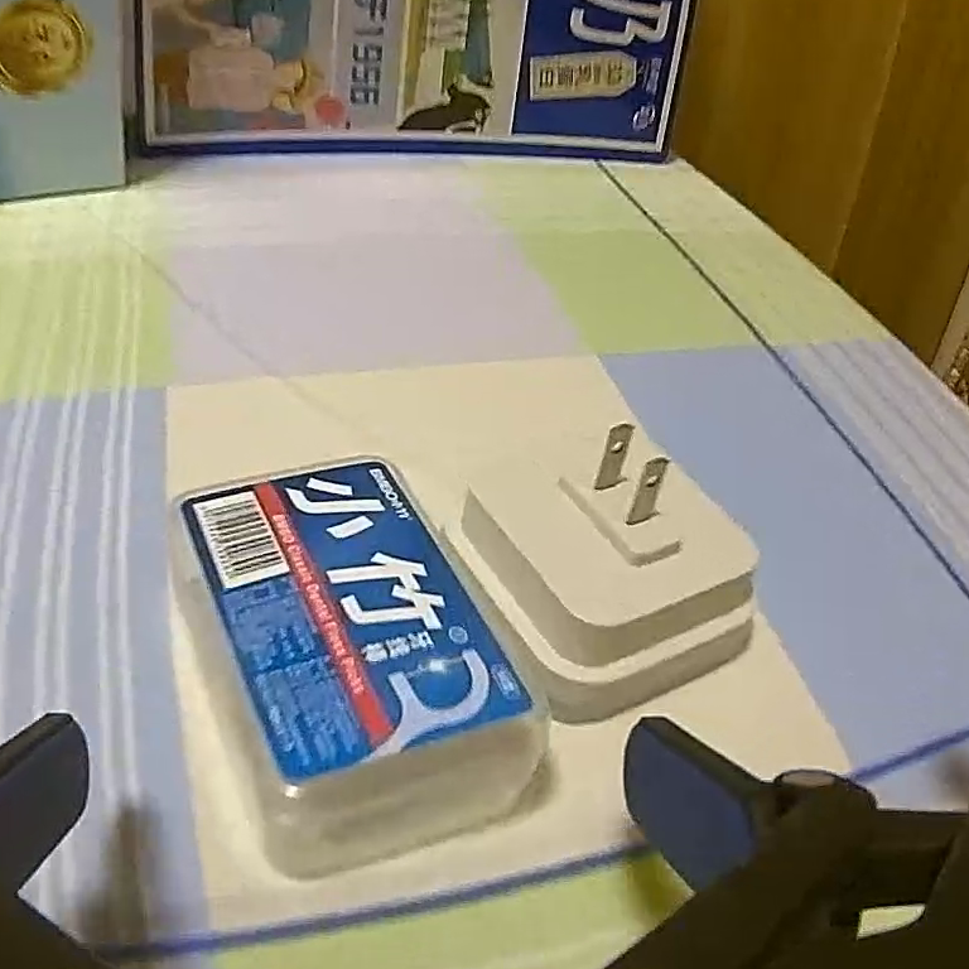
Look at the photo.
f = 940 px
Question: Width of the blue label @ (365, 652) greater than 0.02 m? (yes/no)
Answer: Yes.

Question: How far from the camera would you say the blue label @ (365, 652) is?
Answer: 17.3 cm.

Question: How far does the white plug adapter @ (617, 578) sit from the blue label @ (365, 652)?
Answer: 6.1 cm.

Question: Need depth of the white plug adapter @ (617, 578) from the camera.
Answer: 19.7 cm.

